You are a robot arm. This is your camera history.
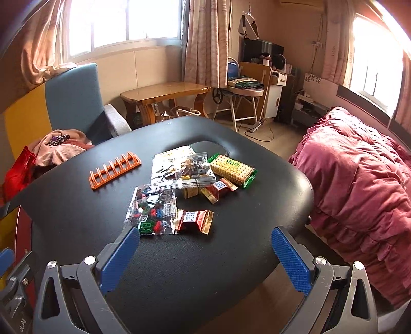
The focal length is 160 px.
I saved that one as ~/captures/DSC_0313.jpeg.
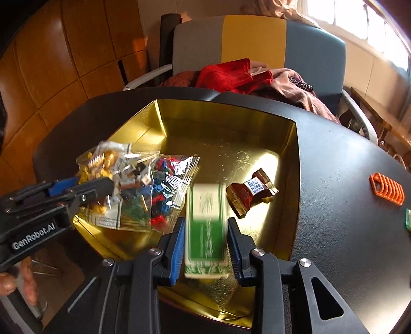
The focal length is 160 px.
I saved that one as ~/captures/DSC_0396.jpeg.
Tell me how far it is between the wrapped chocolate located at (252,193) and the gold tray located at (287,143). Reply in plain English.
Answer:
Straight line: 14.0 cm.
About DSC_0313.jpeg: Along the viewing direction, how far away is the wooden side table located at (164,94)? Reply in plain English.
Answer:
The camera is 81.6 cm from the wooden side table located at (164,94).
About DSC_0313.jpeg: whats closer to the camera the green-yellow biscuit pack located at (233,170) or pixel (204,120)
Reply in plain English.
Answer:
The green-yellow biscuit pack located at (233,170), it seems.
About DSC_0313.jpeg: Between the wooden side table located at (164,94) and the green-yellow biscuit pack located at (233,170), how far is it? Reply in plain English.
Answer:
~75.2 cm
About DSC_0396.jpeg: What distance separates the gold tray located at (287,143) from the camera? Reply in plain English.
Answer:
Its depth is about 24.2 cm.
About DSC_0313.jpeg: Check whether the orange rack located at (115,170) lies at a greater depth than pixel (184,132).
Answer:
no
